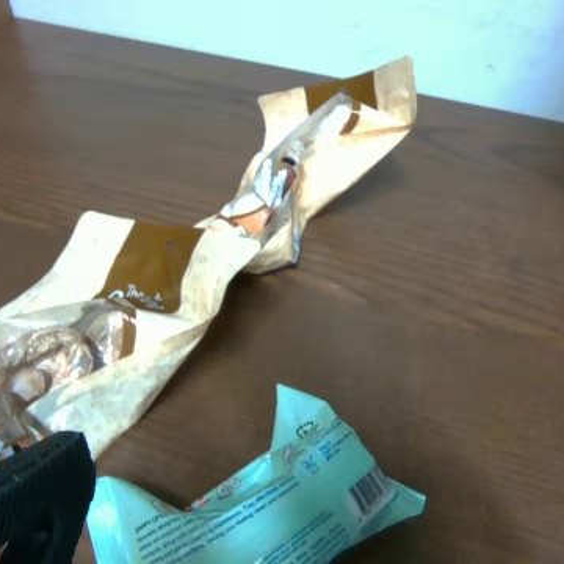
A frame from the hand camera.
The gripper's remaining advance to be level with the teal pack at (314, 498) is 6.3 centimeters.
